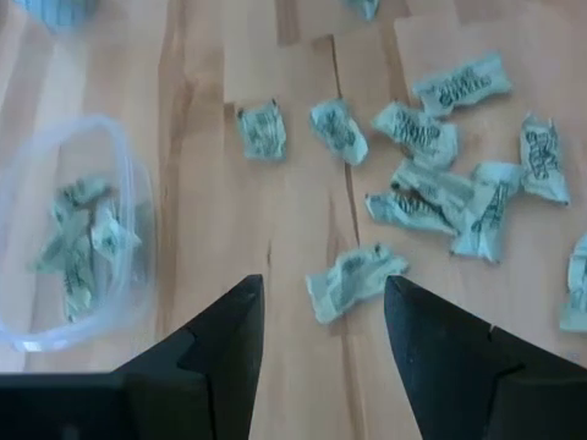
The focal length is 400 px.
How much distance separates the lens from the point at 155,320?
0.246 metres

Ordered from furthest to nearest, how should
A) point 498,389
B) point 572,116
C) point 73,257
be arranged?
point 73,257
point 572,116
point 498,389

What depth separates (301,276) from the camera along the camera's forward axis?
235 mm

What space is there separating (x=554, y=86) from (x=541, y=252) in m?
0.108

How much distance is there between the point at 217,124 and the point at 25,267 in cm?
17.6

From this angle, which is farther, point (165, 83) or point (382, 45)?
point (165, 83)

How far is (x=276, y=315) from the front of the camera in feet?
0.753

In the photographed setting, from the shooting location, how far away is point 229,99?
29.7cm

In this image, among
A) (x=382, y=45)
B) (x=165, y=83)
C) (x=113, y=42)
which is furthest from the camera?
(x=113, y=42)

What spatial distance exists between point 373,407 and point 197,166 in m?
0.191

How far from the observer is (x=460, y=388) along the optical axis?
0.068 m

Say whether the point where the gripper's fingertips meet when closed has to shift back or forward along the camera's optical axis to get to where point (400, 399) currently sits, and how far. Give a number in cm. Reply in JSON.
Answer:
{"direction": "forward", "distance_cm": 9.0}

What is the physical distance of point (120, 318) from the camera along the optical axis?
253mm

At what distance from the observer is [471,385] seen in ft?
0.213

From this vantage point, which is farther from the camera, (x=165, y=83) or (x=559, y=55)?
(x=165, y=83)

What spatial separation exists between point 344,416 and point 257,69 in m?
0.244

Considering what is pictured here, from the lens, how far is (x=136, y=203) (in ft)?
0.916

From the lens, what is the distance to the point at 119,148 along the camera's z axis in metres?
0.306

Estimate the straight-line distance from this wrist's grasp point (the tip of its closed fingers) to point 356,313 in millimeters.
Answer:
117

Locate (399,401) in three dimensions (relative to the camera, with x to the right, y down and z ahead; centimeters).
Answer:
(5.4, 9.2, 19.9)

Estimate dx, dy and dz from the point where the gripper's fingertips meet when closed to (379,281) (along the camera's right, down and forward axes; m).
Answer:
(0.039, 0.014, 0.109)

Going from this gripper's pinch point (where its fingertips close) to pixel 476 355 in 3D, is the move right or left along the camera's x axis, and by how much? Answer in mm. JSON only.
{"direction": "right", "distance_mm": 21}

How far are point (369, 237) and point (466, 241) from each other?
0.052 m

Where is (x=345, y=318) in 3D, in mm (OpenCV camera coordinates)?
(29, 55, 220)

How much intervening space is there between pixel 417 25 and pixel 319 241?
17.3 cm

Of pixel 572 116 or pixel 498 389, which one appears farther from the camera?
pixel 572 116

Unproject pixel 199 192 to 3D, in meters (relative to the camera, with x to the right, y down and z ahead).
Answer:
(-0.065, -0.019, 0.273)
